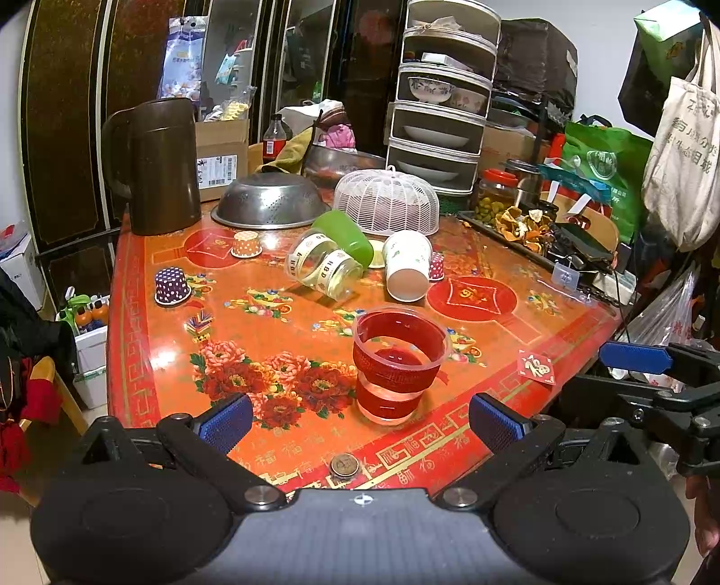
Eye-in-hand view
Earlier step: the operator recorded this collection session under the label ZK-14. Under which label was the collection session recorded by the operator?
The collection session was recorded under the label ZK-14.

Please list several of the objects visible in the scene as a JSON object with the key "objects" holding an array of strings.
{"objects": ["dark brown jug", "upturned metal bowl", "white mesh basket", "green cup", "white cup", "red translucent cup", "tiered storage rack", "green bag", "cloth tote bag", "jar with a red lid"]}

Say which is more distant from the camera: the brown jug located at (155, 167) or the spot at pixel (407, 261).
That would be the brown jug located at (155, 167).

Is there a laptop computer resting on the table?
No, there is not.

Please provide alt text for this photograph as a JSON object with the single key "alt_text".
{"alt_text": "A gripper's view of a cluttered household table with a red and orange floral covering, holding cups, a metal bowl and other items."}

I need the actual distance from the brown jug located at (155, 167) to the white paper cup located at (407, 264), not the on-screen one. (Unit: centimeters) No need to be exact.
Roughly 47 cm in a straight line.

